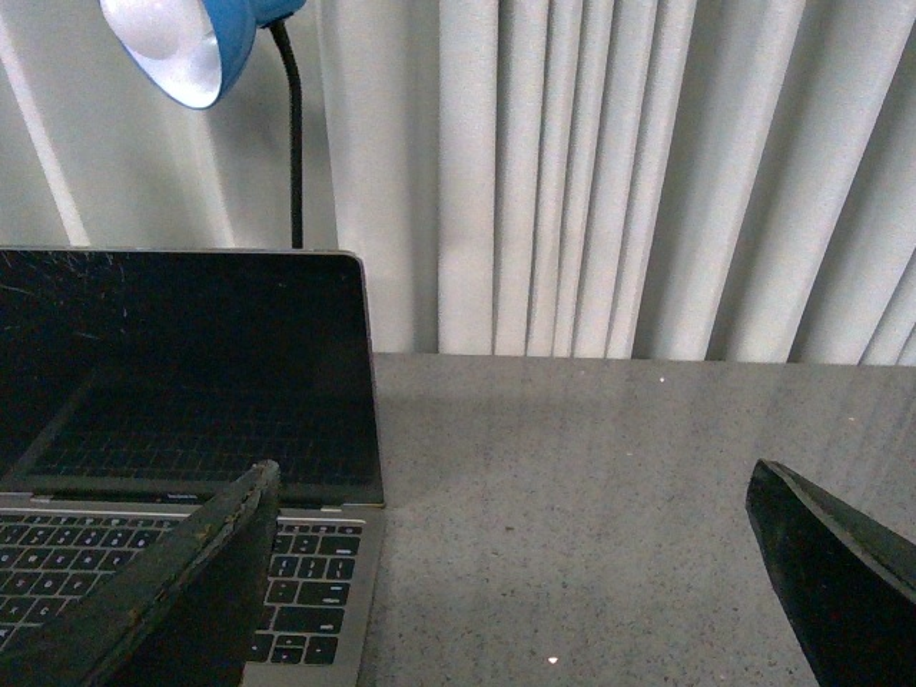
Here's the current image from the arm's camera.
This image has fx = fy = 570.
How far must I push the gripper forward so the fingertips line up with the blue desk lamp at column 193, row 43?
326 millimeters
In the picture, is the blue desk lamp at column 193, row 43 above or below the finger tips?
above
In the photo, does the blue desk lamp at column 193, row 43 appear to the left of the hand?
yes
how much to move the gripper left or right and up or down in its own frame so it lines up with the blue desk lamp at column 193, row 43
175 millimeters left, 59 millimeters up
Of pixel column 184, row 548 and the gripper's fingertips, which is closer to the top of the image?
the gripper's fingertips
